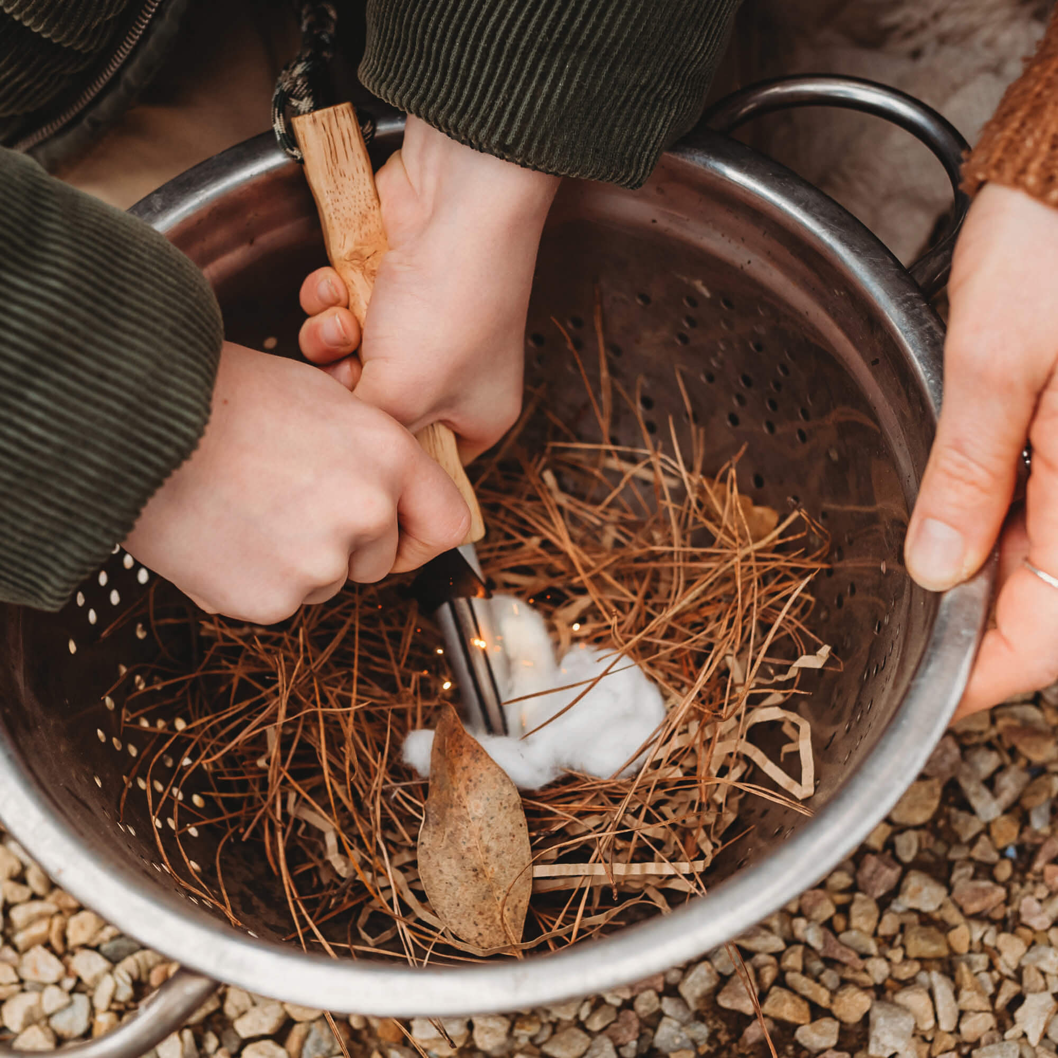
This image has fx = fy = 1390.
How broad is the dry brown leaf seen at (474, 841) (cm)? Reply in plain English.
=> The dry brown leaf seen at (474, 841) is approximately 3.2 cm in width.
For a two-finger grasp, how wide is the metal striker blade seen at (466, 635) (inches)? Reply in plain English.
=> The estimated width of the metal striker blade seen at (466, 635) is 0.6 in.
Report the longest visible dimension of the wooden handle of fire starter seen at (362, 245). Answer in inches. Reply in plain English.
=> Taking its longest dimension, the wooden handle of fire starter seen at (362, 245) measures about 5.3 in.
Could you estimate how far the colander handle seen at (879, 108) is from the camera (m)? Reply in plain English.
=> The camera is separated from the colander handle seen at (879, 108) by 0.397 m.
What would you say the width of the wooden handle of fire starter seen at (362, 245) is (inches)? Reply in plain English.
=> To grasp the wooden handle of fire starter seen at (362, 245), the gripper must open about 0.7 in.
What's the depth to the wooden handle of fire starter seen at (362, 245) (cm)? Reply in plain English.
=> In camera coordinates, the wooden handle of fire starter seen at (362, 245) has a depth of 41.5 cm.
